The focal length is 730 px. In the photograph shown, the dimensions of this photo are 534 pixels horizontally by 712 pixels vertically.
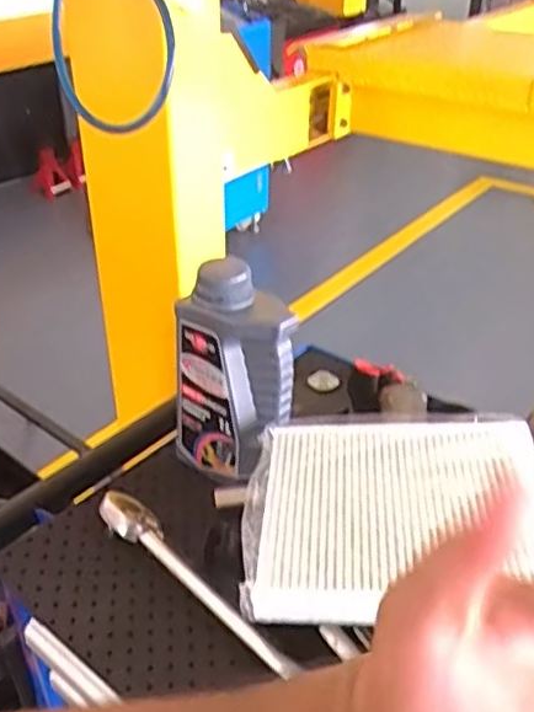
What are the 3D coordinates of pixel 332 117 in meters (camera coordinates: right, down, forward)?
(0.142, -0.518, 1.603)

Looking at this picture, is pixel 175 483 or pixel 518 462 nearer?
pixel 518 462

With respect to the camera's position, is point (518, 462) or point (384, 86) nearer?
point (518, 462)

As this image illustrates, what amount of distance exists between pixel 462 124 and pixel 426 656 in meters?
1.430

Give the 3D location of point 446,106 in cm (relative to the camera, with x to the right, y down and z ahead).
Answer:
(35.1, -49.1, 146.3)

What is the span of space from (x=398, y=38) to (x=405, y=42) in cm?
2.0

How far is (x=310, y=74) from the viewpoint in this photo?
153.7 cm

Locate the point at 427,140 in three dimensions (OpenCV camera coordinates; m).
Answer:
(0.339, -0.456, 1.573)

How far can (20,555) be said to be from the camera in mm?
617

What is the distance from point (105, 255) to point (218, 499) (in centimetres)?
124.5

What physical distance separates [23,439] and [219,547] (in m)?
1.593

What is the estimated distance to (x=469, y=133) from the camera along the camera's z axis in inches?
59.11

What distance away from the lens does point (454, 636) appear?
21.9 cm

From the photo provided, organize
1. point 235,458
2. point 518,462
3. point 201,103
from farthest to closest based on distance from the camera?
point 201,103 → point 235,458 → point 518,462

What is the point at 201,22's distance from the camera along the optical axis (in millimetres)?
1061

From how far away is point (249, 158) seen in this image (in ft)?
4.509

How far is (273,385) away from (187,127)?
68.2 centimetres

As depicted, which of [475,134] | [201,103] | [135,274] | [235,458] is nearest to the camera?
[235,458]

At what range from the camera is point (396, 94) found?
148.6 centimetres

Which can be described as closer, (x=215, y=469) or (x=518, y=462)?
(x=518, y=462)

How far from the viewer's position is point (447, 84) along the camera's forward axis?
141.7 cm

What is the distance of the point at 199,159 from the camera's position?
124.7cm

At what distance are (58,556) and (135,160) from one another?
3.594 ft
